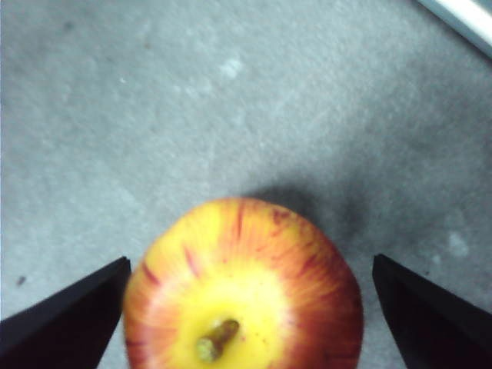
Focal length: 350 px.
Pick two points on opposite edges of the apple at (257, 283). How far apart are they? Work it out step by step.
Physical size ≈ 6.3 cm
Endpoints: (128, 283), (357, 283)
Size in pixels = 357 − 128 = 229 px
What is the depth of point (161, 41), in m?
0.163
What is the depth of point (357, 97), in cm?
15.1
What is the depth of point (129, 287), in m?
0.095
